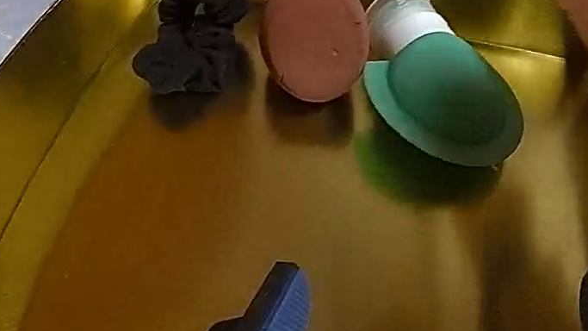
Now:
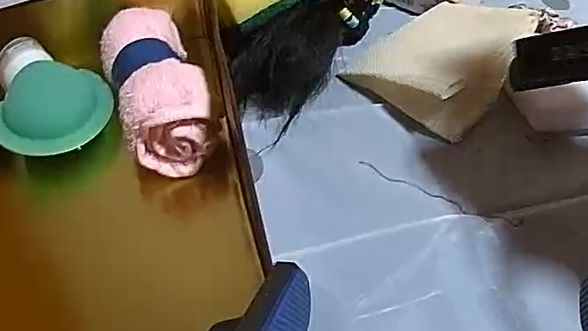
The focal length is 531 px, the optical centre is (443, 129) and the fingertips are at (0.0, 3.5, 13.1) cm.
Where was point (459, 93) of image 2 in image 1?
out of view
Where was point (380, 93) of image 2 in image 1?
out of view
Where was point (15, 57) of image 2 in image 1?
[408, 13]
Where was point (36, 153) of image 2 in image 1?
[429, 149]
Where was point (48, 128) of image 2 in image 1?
[450, 125]
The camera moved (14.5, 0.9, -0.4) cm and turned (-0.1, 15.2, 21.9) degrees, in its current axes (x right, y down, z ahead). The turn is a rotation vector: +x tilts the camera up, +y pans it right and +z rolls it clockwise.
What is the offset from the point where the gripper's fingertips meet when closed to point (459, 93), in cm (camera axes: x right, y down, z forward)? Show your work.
Match in image 1: out of view, so can't triangulate
Estimated depth ≈ 28.8 cm
Right of the camera = (x - centre x) * depth / focal length = (459 - 443) * 28.8 / 531 = 0.9 cm
Down from the camera = (y - centre y) * depth / focal length = (93 - 129) * 28.8 / 531 = -2.0 cm
Offset = (right, down, depth) - fingertips = (0.9, -2.0, 28.8) - (0.0, 3.5, 13.1) = (0.9, -5.5, 15.7) cm
Between the fingers? no
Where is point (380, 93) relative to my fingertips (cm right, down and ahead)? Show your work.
Match in image 1: out of view, so can't triangulate
Estimated depth ≈ 30.5 cm
Right of the camera = (x - centre x) * depth / focal length = (380 - 443) * 30.5 / 531 = -3.6 cm
Down from the camera = (y - centre y) * depth / focal length = (93 - 129) * 30.5 / 531 = -2.1 cm
Offset = (right, down, depth) - fingertips = (-3.6, -2.1, 30.5) - (0.0, 3.5, 13.1) = (-3.6, -5.6, 17.4) cm
Between the fingers? no
